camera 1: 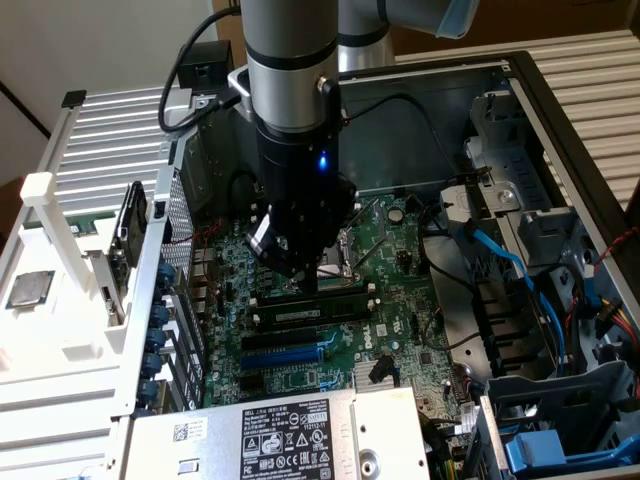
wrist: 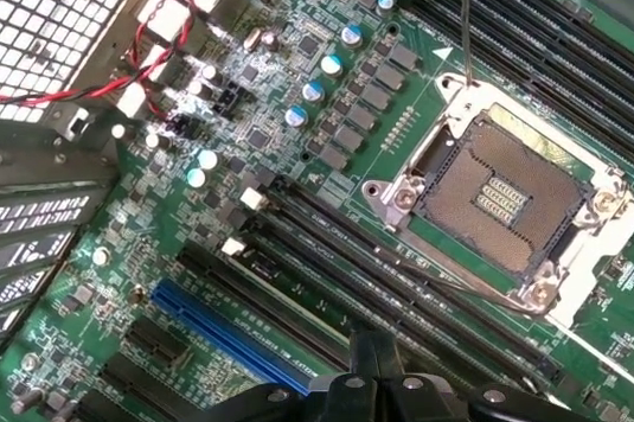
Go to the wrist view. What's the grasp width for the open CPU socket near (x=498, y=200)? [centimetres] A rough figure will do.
9
